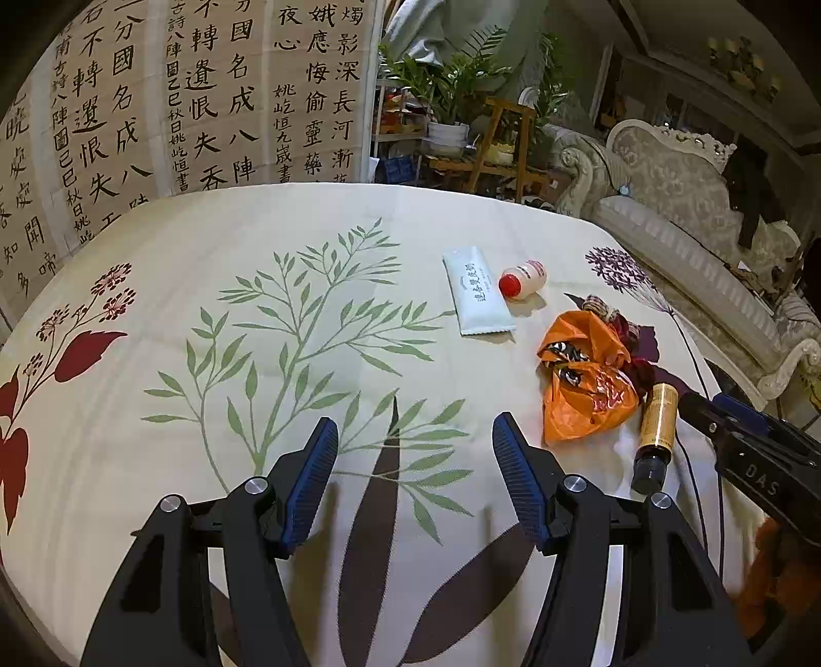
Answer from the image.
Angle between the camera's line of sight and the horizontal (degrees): 45 deg
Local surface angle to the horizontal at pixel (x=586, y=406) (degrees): 45 deg
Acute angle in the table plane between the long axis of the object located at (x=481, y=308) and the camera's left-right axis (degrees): 84 deg
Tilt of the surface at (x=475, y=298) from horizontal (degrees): 18 deg
